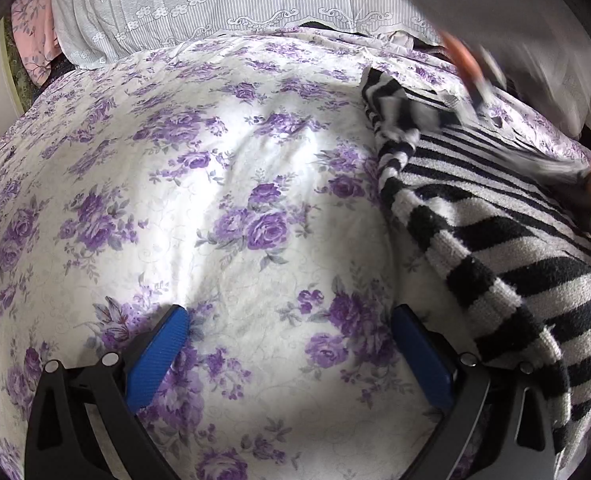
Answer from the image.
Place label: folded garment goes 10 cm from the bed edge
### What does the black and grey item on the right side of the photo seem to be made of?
Soft knitted fabric

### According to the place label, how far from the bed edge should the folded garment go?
It should go 10 cm from the bed edge.

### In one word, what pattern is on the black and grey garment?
Stripes

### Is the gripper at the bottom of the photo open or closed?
The gripper is open.

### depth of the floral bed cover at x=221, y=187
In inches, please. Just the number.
4.8

